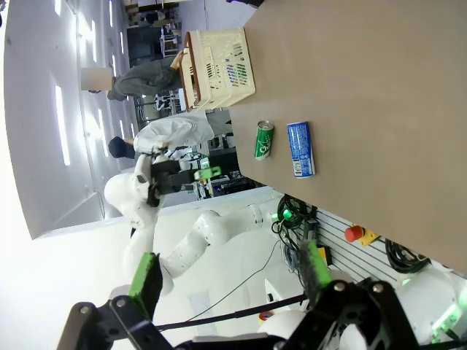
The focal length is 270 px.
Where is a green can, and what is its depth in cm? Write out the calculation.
Position in the image: (263, 140)
Opposite edges: (262, 159), (266, 120)
Span in pixels = √((266 − 262)² + (159 − 120)²) = 39 px
Real span ≈ 12.9 cm
Distance from the camera = focal length × real span / span in pixels = 270 × 12.9 / 39 = 89.3 cm
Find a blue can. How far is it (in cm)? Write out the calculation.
Position in the image: (300, 148)
Opposite edges: (297, 122), (305, 177)
Span in pixels = √((305 − 297)² + (177 − 122)²) = 56 px
Real span ≈ 13.3 cm
Distance from the camera = focal length × real span / span in pixels = 270 × 13.3 / 56 = 64.1 cm
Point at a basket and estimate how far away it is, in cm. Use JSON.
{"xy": [219, 68], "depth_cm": 84.7}
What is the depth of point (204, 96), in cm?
84.4
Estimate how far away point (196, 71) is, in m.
0.826
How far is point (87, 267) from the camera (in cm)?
169.5
